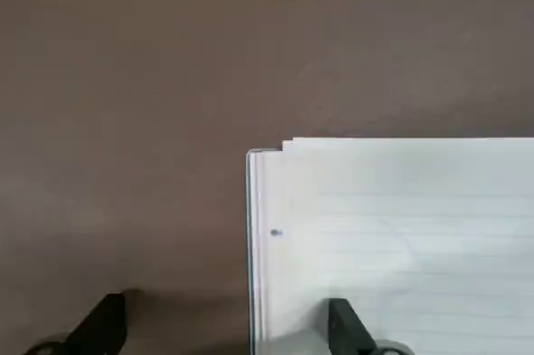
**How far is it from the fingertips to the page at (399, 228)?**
Around 3.1 inches, I'd say.

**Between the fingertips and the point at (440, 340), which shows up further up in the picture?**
The fingertips are further up in the picture.

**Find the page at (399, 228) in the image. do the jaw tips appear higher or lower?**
The jaw tips are lower in the image.

